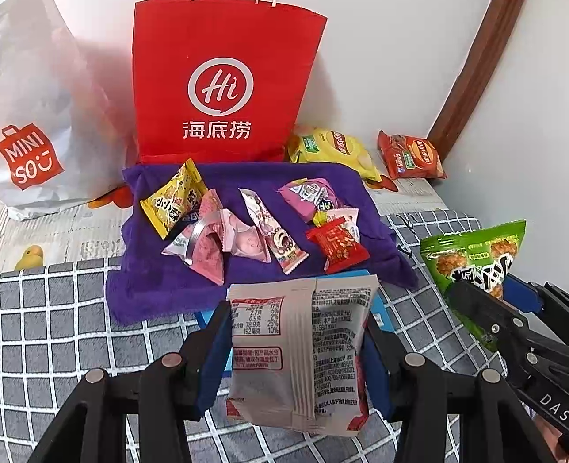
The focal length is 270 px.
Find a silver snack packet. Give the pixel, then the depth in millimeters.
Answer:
[301, 352], 91 millimeters

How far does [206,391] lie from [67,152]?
336mm

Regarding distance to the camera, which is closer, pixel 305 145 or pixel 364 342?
pixel 364 342

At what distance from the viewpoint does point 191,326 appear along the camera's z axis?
26.4 centimetres

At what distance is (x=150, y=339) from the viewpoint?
0.795 feet

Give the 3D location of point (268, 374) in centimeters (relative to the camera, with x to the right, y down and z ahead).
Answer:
(-0.6, 5.5, 9.4)

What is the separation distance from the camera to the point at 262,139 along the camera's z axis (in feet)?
1.27

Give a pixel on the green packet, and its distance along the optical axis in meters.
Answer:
(478, 254), 0.128 meters

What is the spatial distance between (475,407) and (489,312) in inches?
3.27

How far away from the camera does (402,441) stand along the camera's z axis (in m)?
0.04

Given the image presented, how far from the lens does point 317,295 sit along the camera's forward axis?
0.343 feet

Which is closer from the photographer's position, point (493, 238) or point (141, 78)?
point (493, 238)

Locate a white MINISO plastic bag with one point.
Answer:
(23, 117)

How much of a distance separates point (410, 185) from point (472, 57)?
39.3 cm

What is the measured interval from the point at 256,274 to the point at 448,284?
0.22 meters

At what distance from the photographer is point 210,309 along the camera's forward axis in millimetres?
278

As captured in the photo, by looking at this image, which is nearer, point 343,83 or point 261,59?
point 261,59

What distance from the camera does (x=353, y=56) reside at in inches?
16.90

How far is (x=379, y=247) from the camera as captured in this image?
0.37 metres

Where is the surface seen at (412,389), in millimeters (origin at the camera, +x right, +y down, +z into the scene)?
(36, 44, 61)

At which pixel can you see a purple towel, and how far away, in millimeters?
[155,285], 259 millimeters

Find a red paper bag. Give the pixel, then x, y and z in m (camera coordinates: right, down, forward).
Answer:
(226,82), at (-0.075, -0.190, 0.304)
